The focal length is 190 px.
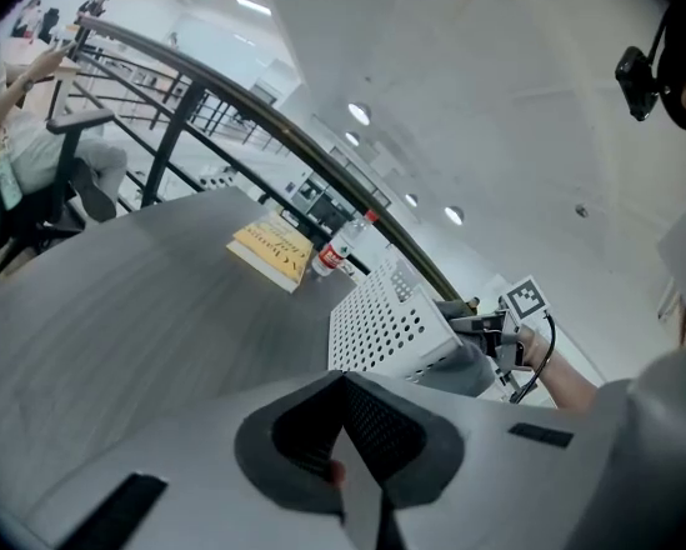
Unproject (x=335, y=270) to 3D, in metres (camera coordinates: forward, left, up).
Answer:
(0.643, 0.025, 0.015)

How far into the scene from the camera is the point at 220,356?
0.642ft

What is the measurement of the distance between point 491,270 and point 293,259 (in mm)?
5222

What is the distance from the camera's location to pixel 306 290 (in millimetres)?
435

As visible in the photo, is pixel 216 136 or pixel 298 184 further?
pixel 298 184

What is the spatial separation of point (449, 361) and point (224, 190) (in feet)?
2.074

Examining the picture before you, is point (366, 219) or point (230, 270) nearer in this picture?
point (230, 270)

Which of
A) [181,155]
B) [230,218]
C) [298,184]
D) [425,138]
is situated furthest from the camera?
[298,184]

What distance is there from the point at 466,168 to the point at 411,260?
4.088m

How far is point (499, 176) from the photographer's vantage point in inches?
108.26

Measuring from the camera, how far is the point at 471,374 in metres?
0.169

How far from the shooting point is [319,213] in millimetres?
7229

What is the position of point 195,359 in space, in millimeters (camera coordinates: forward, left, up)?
(171, 167, -95)

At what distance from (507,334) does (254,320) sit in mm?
425

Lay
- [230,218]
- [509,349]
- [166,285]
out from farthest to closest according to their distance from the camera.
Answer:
[230,218], [509,349], [166,285]

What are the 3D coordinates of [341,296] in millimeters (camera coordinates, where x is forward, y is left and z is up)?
(540, 3, -63)

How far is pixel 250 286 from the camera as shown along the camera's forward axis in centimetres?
31.3

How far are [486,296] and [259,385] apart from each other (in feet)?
16.945

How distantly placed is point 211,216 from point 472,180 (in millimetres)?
4741

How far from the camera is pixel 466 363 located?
0.565ft

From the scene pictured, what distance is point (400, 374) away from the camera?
20.6cm

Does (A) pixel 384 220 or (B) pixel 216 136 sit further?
(B) pixel 216 136

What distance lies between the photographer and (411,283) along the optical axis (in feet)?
0.831
